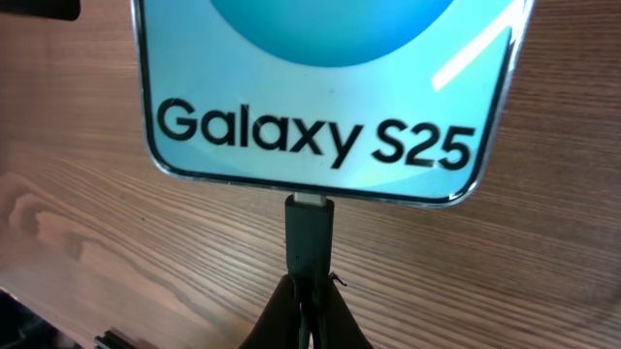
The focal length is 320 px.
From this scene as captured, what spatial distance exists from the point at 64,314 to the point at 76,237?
0.14m

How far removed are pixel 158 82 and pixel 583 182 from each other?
0.24 meters

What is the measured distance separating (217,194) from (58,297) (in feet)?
1.29

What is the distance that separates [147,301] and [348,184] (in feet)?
1.38

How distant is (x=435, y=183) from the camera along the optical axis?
0.201 ft

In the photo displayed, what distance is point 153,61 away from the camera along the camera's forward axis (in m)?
0.06

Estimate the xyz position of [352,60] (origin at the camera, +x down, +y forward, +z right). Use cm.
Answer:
(-2.0, 5.6, 0.8)

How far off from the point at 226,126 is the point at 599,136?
224mm

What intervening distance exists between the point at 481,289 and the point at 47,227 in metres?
0.59

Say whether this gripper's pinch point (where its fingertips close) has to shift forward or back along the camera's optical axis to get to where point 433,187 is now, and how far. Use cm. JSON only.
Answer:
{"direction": "back", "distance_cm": 3.3}

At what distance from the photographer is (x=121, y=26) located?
14.31 inches

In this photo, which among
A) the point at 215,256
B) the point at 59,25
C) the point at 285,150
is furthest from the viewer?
the point at 59,25

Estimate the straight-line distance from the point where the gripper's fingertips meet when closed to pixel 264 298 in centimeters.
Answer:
23.4

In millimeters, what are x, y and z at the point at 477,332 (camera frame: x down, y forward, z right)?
(114, 224, 123)

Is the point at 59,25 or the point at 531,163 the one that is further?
the point at 59,25

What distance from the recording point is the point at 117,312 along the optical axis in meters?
0.42

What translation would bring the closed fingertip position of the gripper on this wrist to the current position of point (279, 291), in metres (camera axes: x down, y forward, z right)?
(-0.005, -0.016, -0.007)

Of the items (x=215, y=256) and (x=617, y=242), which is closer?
(x=617, y=242)

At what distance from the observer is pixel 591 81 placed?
0.600 feet

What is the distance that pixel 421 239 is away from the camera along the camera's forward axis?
235 mm

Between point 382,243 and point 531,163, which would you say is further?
point 382,243

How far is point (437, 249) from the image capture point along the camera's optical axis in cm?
23.1

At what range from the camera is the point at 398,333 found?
25.0 cm

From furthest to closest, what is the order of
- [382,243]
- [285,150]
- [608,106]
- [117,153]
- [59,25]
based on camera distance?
[59,25]
[117,153]
[382,243]
[608,106]
[285,150]

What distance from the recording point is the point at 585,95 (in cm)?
18.5

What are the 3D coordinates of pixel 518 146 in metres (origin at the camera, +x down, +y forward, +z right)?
(-0.017, 0.202, 0.137)

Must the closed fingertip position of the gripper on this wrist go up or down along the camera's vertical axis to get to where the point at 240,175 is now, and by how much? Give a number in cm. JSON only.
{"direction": "up", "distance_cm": 3.4}
